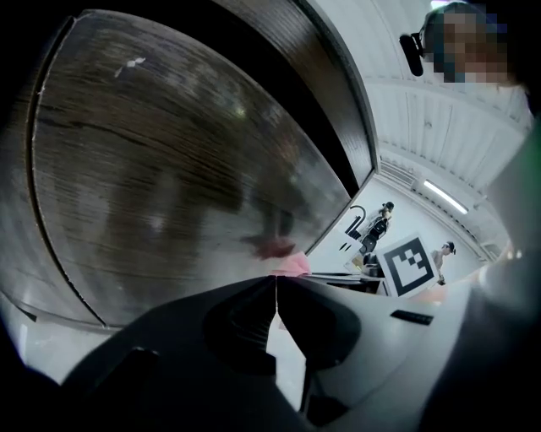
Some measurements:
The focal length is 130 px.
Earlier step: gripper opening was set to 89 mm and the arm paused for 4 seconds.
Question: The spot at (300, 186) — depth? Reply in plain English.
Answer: The camera is separated from the spot at (300, 186) by 13 centimetres.

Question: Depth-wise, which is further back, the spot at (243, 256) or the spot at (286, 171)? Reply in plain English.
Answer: Depth comparison of the spot at (243, 256) and the spot at (286, 171): the farther is the spot at (243, 256).

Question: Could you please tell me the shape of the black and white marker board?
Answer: Square

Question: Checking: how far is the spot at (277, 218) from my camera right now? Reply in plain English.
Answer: From the lens, the spot at (277, 218) is about 14 centimetres away.

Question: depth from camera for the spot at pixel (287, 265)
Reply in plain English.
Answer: The camera is separated from the spot at pixel (287, 265) by 20 centimetres.

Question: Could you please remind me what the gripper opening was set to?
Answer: 89 mm

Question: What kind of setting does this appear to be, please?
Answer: It appears to be an indoor space with white walls and a ribbed white ceiling.

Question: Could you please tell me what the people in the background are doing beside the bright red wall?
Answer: The wall is white, not red.

